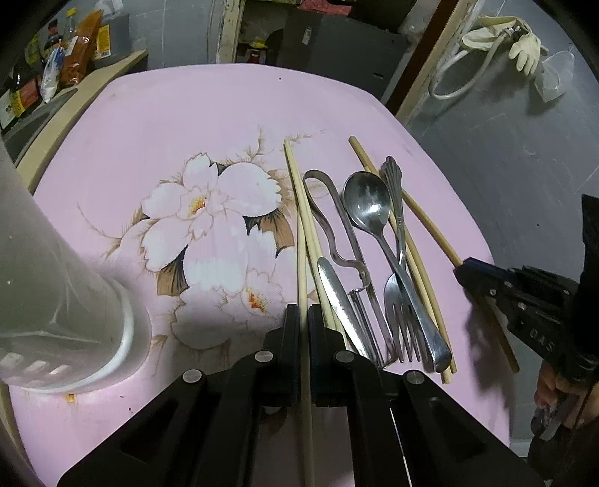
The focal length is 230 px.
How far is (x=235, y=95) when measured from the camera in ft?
0.690

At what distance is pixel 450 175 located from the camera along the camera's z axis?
737 millimetres

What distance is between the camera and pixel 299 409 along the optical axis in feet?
0.325

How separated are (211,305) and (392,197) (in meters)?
0.165

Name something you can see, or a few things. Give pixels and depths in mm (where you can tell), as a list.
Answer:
- pink cloth [187, 112]: 182 mm
- pale chopstick [300, 240]: 150 mm
- white holder [56, 292]

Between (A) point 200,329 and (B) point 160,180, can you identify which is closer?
(A) point 200,329

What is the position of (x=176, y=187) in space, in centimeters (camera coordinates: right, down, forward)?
(-8.9, -4.7, 14.2)

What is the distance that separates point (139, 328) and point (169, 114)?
0.681 ft

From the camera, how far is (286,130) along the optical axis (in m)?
0.199

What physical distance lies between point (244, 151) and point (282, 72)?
21.0cm

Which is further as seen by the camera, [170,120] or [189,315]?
[170,120]

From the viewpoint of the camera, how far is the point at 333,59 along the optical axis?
772mm

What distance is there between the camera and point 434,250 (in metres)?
0.176

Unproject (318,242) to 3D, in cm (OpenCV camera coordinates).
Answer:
(1.1, -0.6, 15.0)

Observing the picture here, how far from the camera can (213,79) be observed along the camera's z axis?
221 millimetres

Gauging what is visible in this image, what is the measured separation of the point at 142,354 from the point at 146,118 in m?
0.223

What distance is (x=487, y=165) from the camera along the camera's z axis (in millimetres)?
565

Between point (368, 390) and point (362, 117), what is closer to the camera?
point (368, 390)
